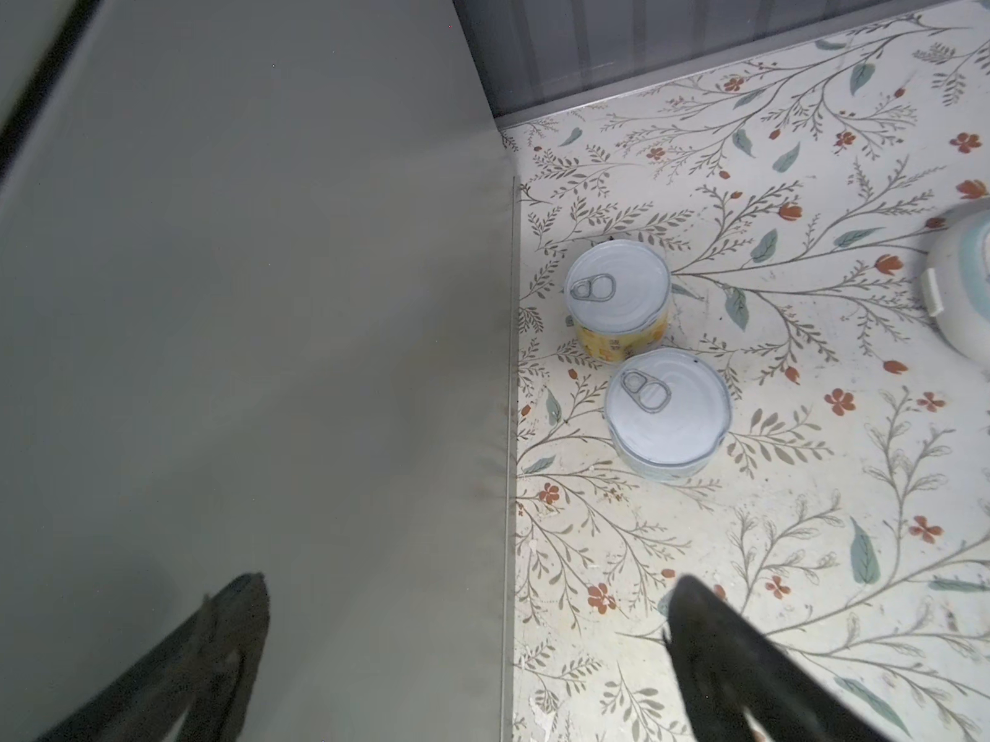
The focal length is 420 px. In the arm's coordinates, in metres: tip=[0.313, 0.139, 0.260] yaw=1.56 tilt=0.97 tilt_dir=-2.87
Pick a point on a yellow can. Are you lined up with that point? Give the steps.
Yellow can: pixel (619, 279)
Spot straight below the gripper: (591, 581)
Gap right in the picture ~ 0.053 m
Gap up in the picture ~ 0.191 m
Picture right, in the arm's axes = (cos(yaw), sin(yaw)) = (cos(1.56), sin(1.56)) = (0.011, 1.000)
Picture up, in the arm's axes = (-sin(yaw), cos(yaw)) = (-1.000, 0.011)
Move = gap right * picture right + gap up * picture up = 0.053 * (0.011, 1.000) + 0.191 * (-1.000, 0.011) = (-0.190, 0.055) m
Goal = tip + move = (0.313, 0.139) + (-0.190, 0.055) = (0.123, 0.194) m
Distance to move = sqrt((-0.190)**2 + 0.055**2) = 0.198 m
Lined up (within 0.02 m)? 0.198 >= 0.02, so no
